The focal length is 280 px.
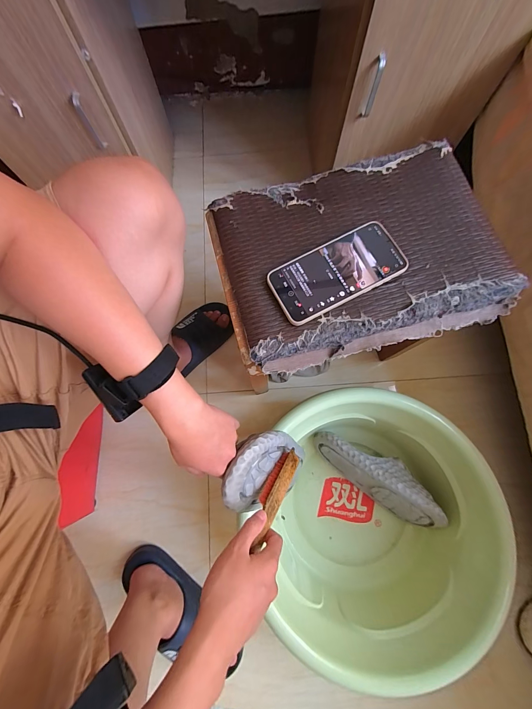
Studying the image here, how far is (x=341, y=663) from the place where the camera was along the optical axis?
479mm

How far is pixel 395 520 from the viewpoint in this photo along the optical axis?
66.6cm

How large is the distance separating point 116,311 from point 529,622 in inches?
38.13

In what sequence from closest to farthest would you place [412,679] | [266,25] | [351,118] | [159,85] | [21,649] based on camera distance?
[21,649], [412,679], [351,118], [266,25], [159,85]

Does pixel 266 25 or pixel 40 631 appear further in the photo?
pixel 266 25

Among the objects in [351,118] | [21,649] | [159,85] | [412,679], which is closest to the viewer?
[21,649]

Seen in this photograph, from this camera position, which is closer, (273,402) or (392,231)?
(392,231)

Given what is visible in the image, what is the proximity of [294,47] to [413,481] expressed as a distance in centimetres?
137.0

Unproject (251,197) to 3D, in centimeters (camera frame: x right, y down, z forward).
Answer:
(-2.2, -22.4, 39.7)

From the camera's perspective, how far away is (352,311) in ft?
1.163

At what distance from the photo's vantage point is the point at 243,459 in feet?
1.252

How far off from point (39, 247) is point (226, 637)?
15.23 inches

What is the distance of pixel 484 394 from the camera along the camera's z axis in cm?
75.4

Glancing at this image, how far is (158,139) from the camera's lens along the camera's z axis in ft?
2.740

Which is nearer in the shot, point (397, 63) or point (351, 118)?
point (397, 63)

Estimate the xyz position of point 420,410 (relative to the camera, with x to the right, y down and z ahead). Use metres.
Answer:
(0.299, 0.108, 0.564)

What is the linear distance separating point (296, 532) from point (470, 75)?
3.323 feet

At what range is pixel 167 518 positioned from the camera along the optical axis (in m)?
0.680

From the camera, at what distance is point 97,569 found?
2.109ft

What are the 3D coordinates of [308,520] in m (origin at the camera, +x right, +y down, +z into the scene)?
(0.097, 0.386, 0.668)

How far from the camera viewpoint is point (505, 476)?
0.711 metres

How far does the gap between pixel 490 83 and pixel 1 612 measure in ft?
3.673

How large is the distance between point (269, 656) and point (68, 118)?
3.956 feet
